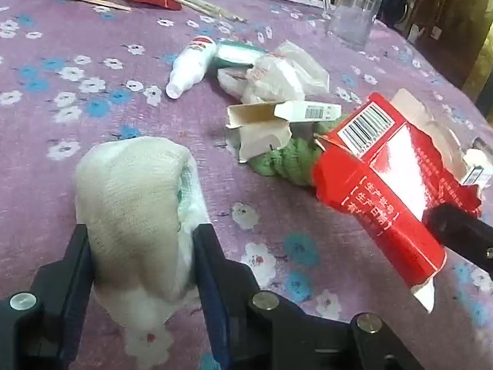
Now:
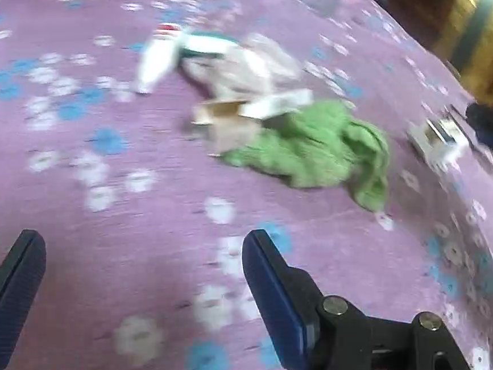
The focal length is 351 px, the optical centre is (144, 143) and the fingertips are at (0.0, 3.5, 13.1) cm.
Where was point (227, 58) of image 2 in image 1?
[259, 66]
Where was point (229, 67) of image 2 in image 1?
[261, 75]
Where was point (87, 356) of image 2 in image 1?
[89, 352]
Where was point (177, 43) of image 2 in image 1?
[209, 53]
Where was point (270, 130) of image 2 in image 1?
[300, 139]
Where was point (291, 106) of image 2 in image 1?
[322, 117]
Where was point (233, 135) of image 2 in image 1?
[262, 139]
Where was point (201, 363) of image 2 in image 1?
out of view
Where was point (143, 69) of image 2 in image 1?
[173, 75]
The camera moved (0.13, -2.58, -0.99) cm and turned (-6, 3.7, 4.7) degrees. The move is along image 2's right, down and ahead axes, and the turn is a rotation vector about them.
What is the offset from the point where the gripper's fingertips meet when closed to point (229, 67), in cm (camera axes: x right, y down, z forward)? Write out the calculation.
Match in image 1: (261, 75)
Lens distortion: small
Corrected for the turn = (261, 75) rotated by (6, -3.7, -4.7) degrees = (232, 29)
Shift in y = 29 - 67 = -38 px
Pixels from centre = 29 - 143 = -114 px
Depth = (focal length * move down - pixels from centre * move ahead) / shift = (351 * (-2.58) - (-114) * (-0.99)) / (-38) = (-905.58 - 112.86) / (-38) = -1018.44 / (-38) = 26.8 cm
Right of the camera ~ 6.7 cm
Down from the camera ~ -6.1 cm
Offset = (right, down, depth) - fingertips = (6.7, -6.1, 26.8) - (0.0, 3.5, 13.1) = (6.7, -9.6, 13.7) cm
Between the fingers? no
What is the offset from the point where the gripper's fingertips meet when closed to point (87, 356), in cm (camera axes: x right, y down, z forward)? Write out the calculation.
Match in image 1: (89, 352)
Lens distortion: too large to triangulate
Depth ~ 15.0 cm
Right of the camera ~ -2.8 cm
Down from the camera ~ 10.6 cm
Offset = (right, down, depth) - fingertips = (-2.8, 10.6, 15.0) - (0.0, 3.5, 13.1) = (-2.8, 7.1, 1.9) cm
Between the fingers? no
